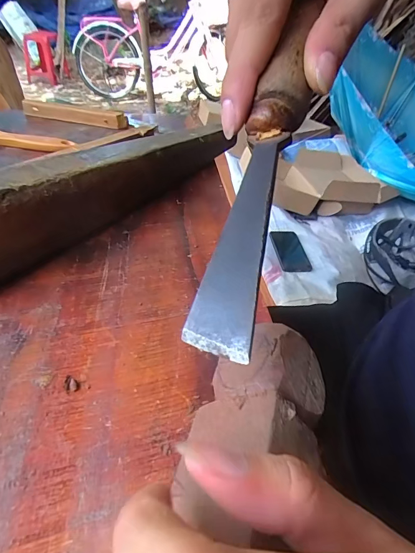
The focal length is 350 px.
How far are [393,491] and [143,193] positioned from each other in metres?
0.329

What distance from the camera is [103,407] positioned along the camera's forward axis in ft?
0.578

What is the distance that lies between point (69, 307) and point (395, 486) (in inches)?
11.56

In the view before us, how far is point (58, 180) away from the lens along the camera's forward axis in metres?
0.242

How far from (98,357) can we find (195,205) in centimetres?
18.7

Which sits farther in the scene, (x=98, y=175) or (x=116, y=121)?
(x=116, y=121)

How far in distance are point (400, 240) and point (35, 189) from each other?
1100 millimetres

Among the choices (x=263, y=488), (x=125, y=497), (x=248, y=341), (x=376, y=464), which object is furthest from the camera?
(x=376, y=464)

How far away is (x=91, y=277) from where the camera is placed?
0.248m

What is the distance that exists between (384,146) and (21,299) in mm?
1113

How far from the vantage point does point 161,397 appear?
0.598 feet

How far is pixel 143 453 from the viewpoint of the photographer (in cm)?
16.1

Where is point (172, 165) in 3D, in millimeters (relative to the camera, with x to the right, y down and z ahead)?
(-35, -109, 343)

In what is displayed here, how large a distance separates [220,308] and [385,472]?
26.9 centimetres

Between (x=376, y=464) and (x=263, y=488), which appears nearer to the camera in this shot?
(x=263, y=488)

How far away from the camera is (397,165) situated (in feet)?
3.370

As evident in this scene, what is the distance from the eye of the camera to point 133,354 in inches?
7.93

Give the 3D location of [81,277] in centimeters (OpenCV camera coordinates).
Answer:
(-8.9, 0.1, 24.7)

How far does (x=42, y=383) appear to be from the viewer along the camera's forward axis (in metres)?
0.184

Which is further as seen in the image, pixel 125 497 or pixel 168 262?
pixel 168 262

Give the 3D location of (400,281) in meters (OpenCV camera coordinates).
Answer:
(0.498, 0.014, 0.902)

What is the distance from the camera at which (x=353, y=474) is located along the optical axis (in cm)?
29.9

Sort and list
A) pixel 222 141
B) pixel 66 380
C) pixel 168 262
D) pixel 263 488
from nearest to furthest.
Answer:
pixel 263 488
pixel 66 380
pixel 168 262
pixel 222 141
